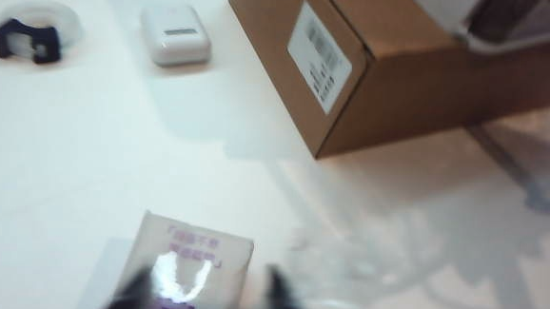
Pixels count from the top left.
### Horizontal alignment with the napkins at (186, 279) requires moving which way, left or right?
I'm going with left.

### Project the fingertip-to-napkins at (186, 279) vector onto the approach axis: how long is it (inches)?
2.1 inches from the fingertips.

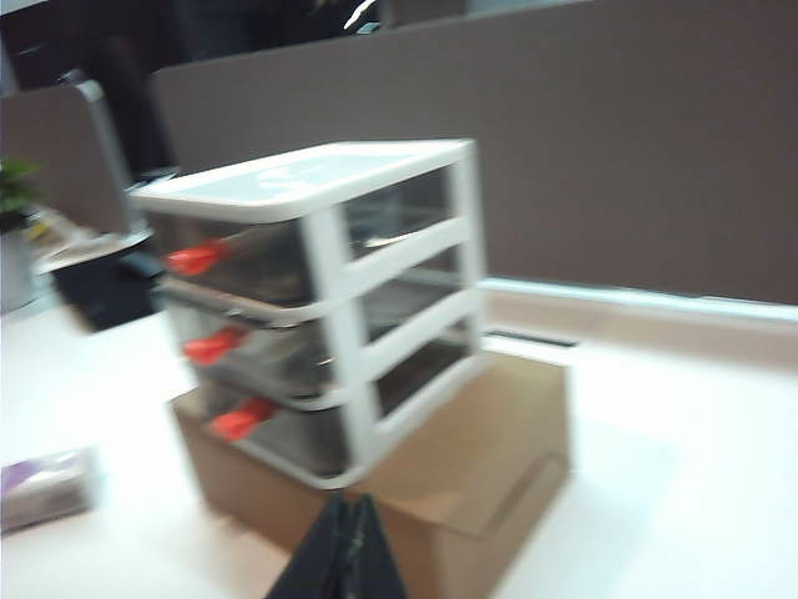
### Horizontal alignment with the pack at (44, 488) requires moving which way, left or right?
I'm going with left.

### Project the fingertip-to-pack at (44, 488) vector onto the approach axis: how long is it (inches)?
8.7 inches from the fingertips.

